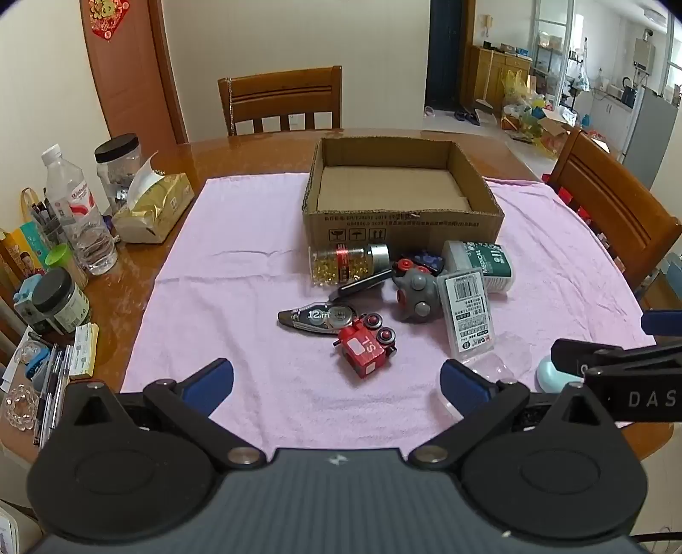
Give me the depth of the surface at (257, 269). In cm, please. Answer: 40.0 cm
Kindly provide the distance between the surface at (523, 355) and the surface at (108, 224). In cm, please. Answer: 69.4 cm
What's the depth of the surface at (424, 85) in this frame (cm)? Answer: 182.7 cm
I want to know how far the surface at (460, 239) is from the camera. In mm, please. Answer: 375 mm
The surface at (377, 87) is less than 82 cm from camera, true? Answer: nope
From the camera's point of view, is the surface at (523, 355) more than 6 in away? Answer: yep
